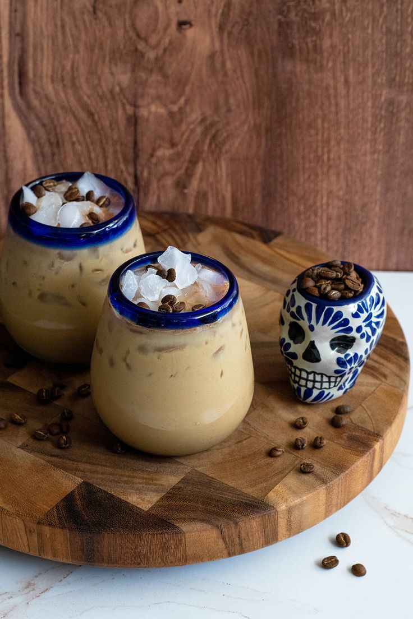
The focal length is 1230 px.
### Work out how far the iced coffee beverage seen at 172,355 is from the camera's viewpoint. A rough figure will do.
26 inches

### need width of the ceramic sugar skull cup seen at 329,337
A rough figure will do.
2 inches

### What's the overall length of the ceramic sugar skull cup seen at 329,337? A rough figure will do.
3 inches

